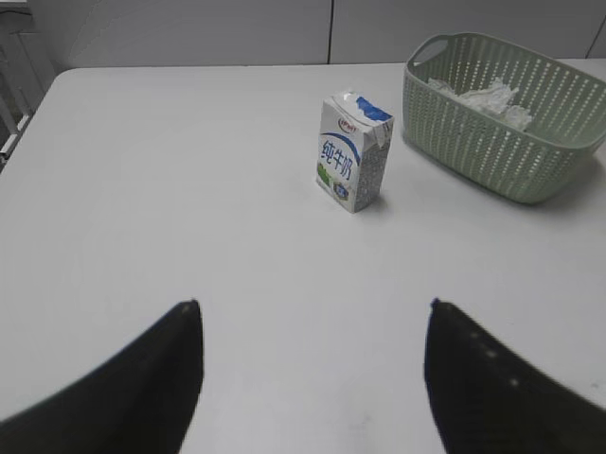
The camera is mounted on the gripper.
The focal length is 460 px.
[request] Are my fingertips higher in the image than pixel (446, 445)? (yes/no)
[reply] Yes.
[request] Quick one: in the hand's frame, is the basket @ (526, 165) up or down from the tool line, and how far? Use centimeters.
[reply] The gripper should go 4.4 cm down.
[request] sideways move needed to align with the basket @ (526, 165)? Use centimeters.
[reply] Maybe 21.2 cm to the right.
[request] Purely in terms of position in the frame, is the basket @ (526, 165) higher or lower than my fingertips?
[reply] The basket @ (526, 165) is higher in the frame.
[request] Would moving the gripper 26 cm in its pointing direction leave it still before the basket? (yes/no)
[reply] yes
